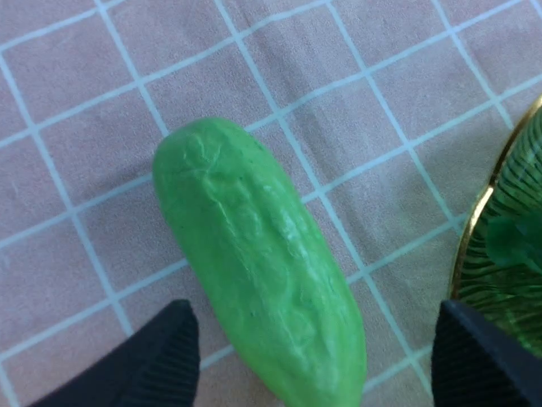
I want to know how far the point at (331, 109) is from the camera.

Estimated at 9.2 inches.

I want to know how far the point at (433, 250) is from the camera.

Estimated at 8.7 inches.

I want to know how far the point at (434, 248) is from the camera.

Estimated at 8.7 inches.

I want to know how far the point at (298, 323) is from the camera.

Estimated at 6.7 inches.

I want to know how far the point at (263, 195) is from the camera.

Estimated at 7.1 inches.

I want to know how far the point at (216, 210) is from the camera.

Estimated at 7.1 inches.

